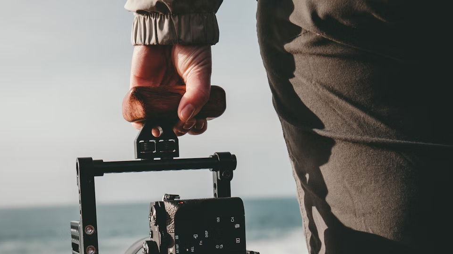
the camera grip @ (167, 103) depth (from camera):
70 cm
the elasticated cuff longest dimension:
7 cm
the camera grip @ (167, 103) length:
9 cm
